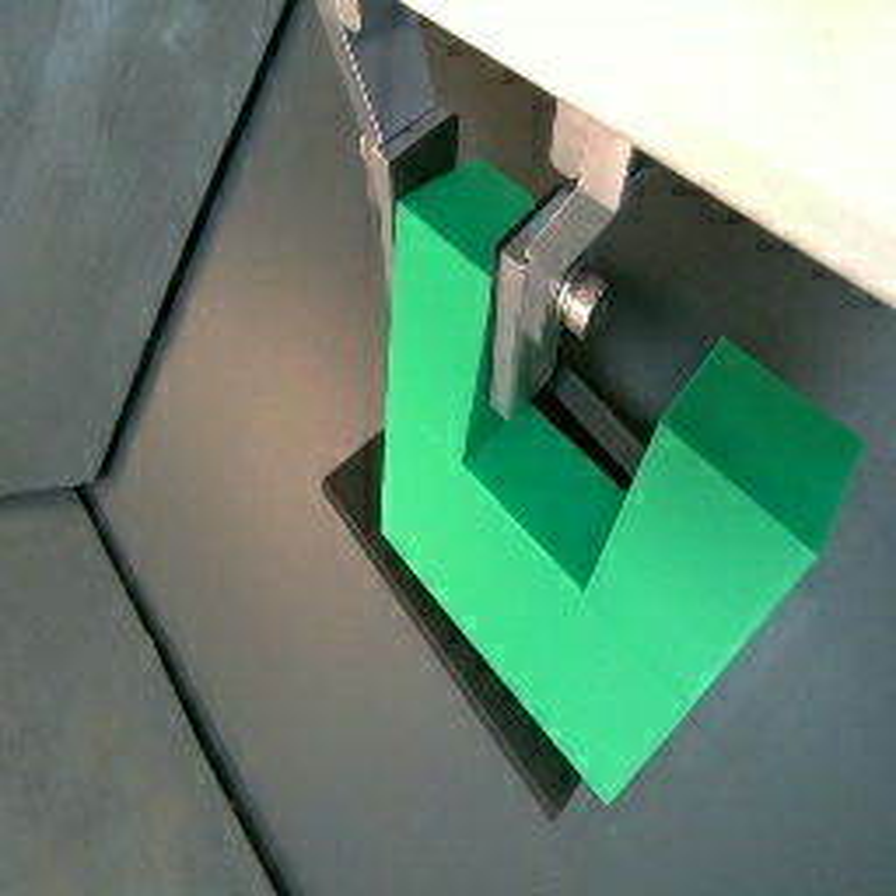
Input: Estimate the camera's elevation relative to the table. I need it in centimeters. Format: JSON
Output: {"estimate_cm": 20.5}
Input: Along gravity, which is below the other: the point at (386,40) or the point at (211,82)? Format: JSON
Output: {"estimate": "point at (211,82)"}
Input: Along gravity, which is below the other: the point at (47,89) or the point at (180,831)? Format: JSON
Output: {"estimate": "point at (180,831)"}
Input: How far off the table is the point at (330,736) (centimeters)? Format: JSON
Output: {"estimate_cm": 0.0}
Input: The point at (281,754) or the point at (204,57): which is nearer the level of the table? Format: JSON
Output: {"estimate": "point at (281,754)"}
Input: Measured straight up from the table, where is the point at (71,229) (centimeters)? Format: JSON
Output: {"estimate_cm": 4.1}
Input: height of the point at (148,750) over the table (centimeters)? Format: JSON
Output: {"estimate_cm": 2.2}
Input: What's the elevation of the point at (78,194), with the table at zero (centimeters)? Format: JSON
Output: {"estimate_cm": 4.2}
